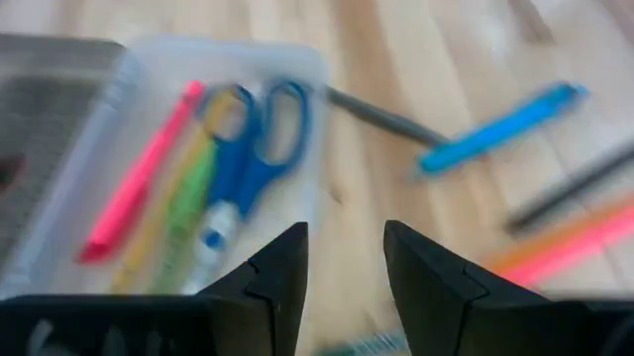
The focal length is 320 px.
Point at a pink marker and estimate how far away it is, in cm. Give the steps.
Location: (120, 213)
Edges: (90, 261), (200, 83)
Size in pixels = sqrt((200 - 90)**2 + (261 - 83)**2) = 209 px
Physical size ~ 13.0 cm
Depth = focal length * physical size / size in pixels = 320 * 13.0 / 209 = 19.9 cm
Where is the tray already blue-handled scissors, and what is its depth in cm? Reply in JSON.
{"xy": [245, 172], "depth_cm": 19.4}
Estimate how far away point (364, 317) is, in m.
0.169
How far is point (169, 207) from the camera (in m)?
0.184
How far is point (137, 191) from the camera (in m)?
0.188
